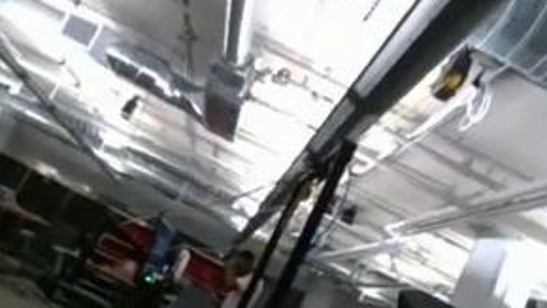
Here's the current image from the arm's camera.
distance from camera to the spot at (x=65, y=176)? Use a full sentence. Seen from the camera, the spot at (x=65, y=176) lies at a depth of 550.8 cm.
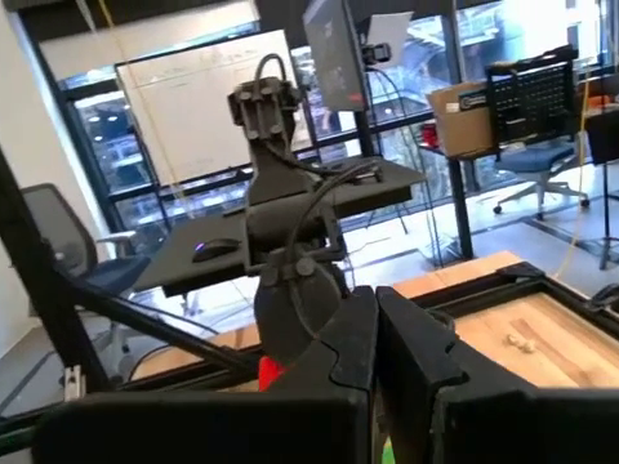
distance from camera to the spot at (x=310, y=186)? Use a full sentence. Seen from the camera, the spot at (x=310, y=186) lies at a depth of 39.4 cm.
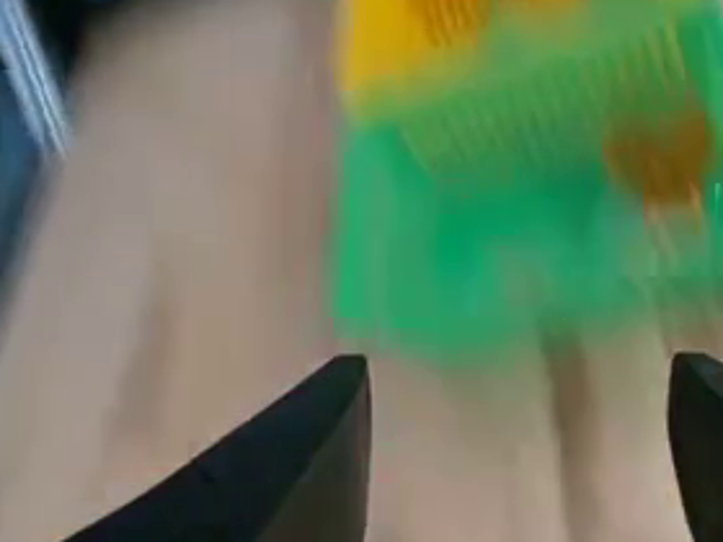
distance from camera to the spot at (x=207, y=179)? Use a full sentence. Seen from the camera, the spot at (x=207, y=179) lies at a depth of 46.4 cm.
